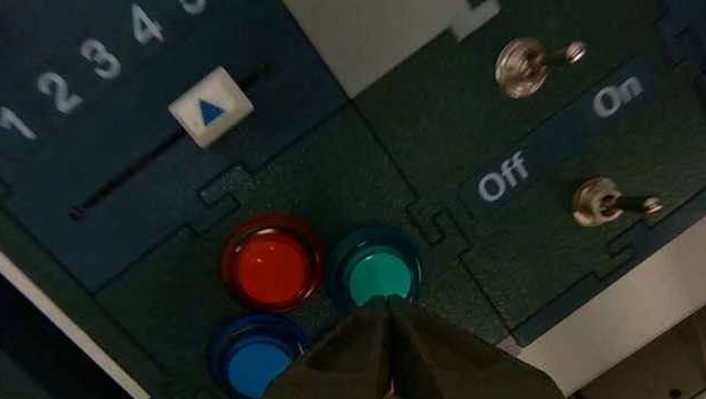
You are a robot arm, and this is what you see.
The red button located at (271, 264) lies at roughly 5.8 inches from the camera.
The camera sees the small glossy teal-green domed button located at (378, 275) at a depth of 6.0 inches.
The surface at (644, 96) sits 6.4 inches from the camera.
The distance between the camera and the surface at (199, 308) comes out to 6.1 inches.
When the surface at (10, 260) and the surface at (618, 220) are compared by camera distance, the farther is the surface at (618, 220).
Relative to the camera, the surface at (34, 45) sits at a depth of 5.2 inches.
